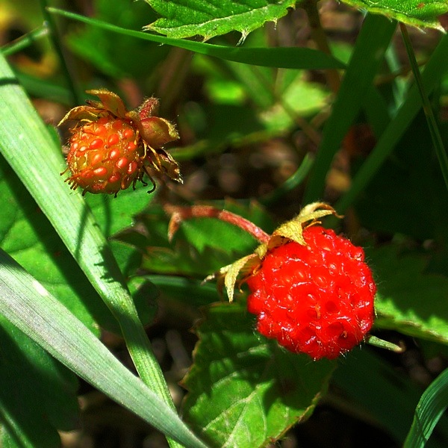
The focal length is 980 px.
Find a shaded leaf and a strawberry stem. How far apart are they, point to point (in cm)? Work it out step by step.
Shaded leaf: pixel (248, 382), depth ≈ 9.9 cm
Strawberry stem: pixel (212, 213), depth ≈ 10.7 cm
Gap across the image ≈ 1.8 cm
Depth gap = 10.7 - 9.9 = 0.8 cm
Total distance = sqrt(gap across the image^2 + depth gap^2) = sqrt(1.8^2 + 0.8^2) = 2.0 cm
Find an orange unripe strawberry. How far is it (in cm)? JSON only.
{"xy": [118, 144], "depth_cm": 8.9}
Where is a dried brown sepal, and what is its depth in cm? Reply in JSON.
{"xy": [275, 241], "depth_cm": 9.4}
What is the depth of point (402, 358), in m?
0.124
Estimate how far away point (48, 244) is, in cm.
9.9
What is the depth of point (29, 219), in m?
0.099
